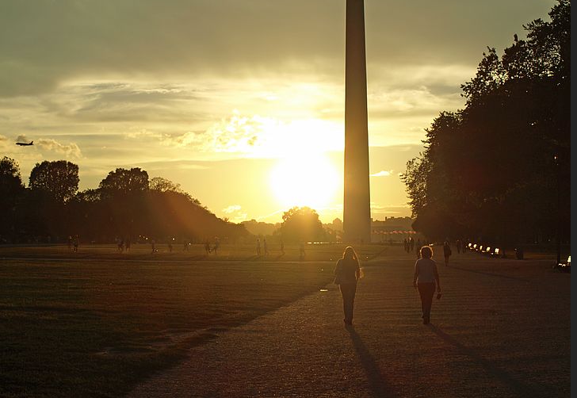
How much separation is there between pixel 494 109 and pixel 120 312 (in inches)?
1097

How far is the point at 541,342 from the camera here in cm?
1587

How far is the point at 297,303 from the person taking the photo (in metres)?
25.9

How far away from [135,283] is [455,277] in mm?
15194

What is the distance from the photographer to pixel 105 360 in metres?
13.5

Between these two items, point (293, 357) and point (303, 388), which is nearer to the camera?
point (303, 388)

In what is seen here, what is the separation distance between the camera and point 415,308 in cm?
2331

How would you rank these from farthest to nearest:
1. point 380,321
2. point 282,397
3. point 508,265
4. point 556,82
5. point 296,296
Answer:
point 508,265 > point 556,82 > point 296,296 > point 380,321 > point 282,397

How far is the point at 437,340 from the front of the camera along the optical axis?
16.2 m

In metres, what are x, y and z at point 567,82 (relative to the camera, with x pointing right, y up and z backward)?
(11.44, 4.79, -36.31)

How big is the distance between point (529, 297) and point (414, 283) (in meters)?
9.24

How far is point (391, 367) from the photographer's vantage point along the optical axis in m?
12.9

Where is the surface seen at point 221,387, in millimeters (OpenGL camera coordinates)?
(-858, -2411, -11345)

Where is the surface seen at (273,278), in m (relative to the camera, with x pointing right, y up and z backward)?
(-0.68, -3.51, -38.99)

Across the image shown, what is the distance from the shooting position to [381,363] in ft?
43.8

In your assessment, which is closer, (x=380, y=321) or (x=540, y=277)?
(x=380, y=321)

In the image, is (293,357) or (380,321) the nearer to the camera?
(293,357)

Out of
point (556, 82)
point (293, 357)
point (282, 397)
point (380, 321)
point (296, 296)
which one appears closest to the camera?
point (282, 397)

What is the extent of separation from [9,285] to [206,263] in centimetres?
2729

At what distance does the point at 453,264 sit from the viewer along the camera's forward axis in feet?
193

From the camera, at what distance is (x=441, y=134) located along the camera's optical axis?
53459 millimetres

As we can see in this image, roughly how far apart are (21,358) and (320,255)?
218ft

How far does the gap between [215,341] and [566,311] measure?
10.3 meters
